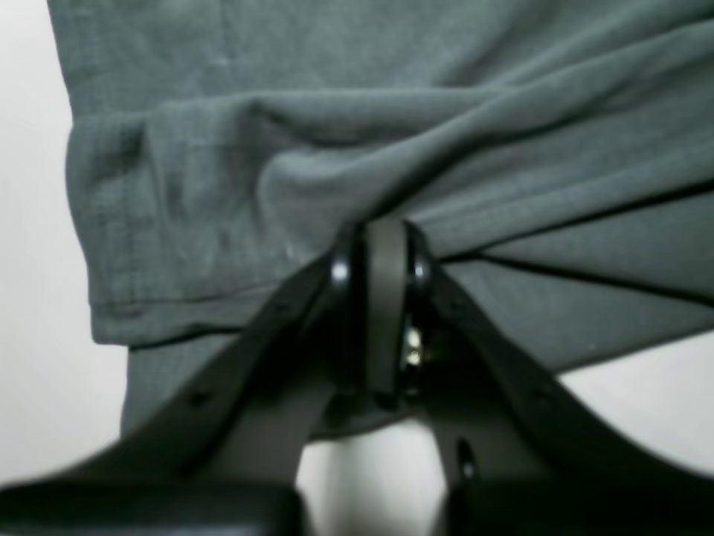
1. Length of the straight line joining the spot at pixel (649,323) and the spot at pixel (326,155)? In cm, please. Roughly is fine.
11 cm
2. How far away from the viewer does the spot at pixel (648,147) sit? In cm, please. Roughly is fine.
11 cm
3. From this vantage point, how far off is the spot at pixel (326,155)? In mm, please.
133 mm
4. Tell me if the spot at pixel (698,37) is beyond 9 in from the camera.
No
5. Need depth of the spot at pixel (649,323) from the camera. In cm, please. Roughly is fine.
12 cm
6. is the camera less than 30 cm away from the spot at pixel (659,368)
Yes
